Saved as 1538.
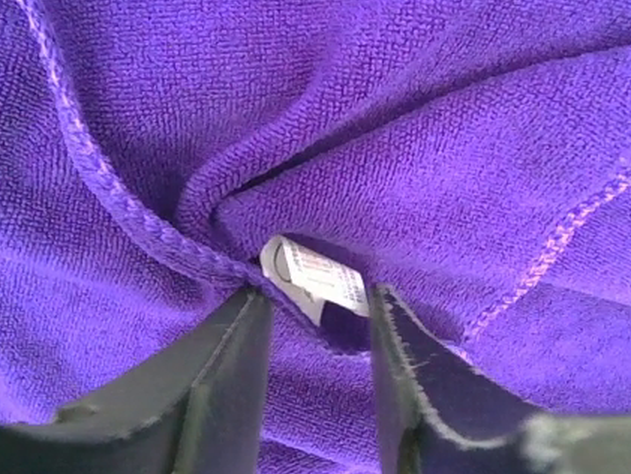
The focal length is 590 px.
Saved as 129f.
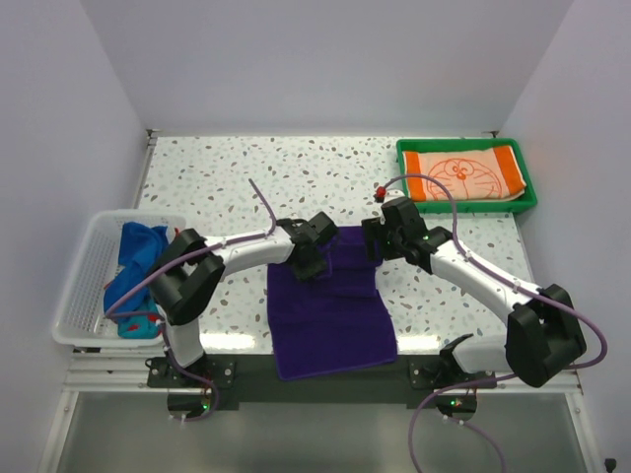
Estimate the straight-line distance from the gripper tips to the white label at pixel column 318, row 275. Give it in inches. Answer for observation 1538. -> 0.6
